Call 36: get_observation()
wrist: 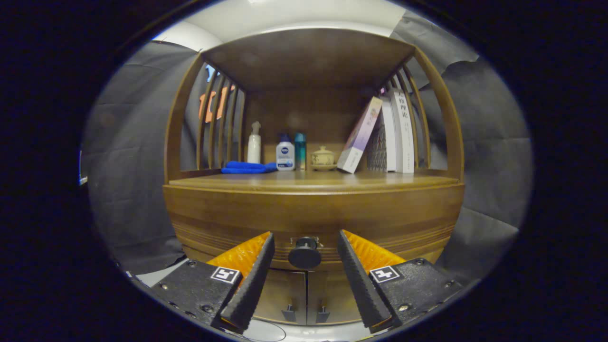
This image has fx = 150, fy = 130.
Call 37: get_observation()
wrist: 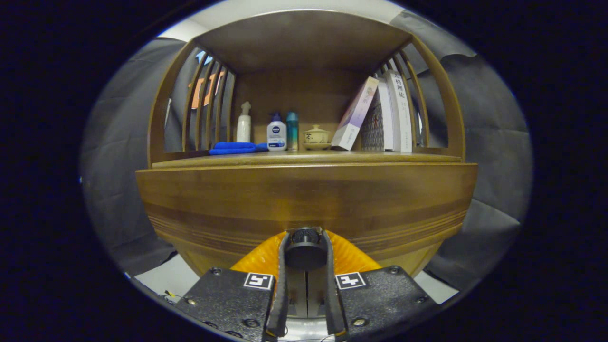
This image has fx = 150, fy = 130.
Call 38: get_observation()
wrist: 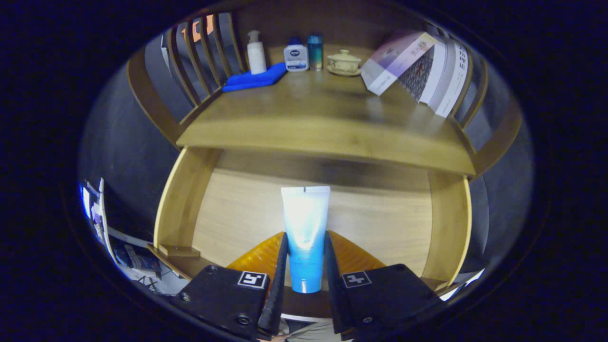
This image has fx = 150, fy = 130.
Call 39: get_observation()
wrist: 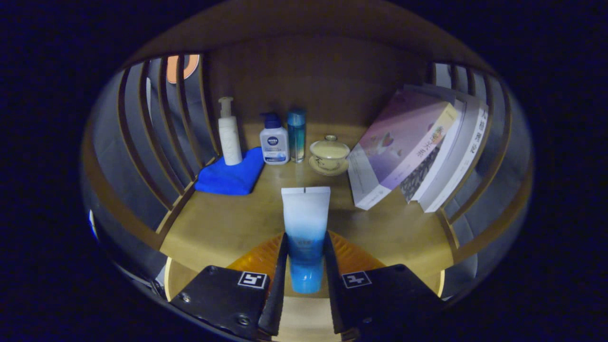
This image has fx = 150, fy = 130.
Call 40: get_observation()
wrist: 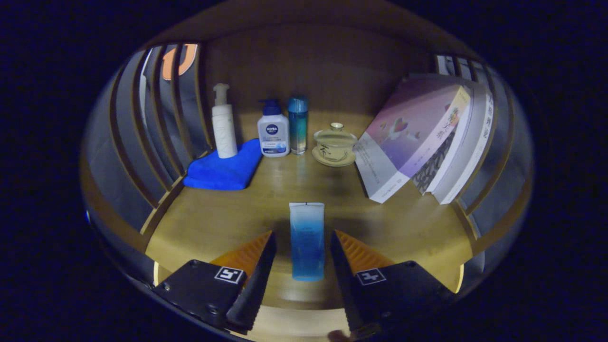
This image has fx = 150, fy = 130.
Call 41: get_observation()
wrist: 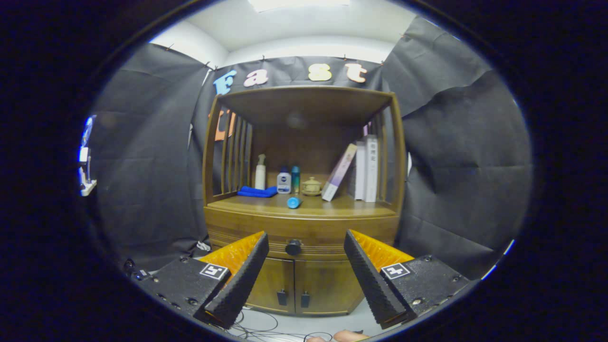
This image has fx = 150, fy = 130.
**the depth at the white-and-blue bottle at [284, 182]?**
Roughly 67.1 centimeters.

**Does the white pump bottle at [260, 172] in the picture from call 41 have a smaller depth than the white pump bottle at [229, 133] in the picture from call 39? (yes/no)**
No.

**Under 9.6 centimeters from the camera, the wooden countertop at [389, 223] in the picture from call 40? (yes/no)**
No.

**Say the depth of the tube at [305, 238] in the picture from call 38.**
Roughly 12.5 centimeters.

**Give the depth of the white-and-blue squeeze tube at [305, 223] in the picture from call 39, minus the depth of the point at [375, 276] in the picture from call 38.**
6.8 centimeters.

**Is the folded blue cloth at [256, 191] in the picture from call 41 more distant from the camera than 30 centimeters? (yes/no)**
Yes.

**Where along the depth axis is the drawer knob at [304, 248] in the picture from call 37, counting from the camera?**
Roughly 11.0 centimeters.

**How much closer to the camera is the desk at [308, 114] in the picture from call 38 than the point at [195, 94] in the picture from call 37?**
49.6 centimeters.

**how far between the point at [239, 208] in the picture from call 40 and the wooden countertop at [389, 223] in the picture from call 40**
Roughly 21.3 centimeters.

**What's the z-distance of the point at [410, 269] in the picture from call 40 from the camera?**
Roughly 5.5 centimeters.

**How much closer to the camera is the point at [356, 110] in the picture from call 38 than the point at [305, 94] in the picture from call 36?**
30.6 centimeters.

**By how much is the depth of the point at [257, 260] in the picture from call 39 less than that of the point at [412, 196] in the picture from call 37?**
8.1 centimeters.

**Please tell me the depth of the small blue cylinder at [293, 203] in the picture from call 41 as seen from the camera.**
Roughly 41.8 centimeters.

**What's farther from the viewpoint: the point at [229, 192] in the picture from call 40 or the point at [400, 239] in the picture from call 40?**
The point at [229, 192] in the picture from call 40.

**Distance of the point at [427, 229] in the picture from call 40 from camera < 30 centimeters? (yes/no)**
Yes.

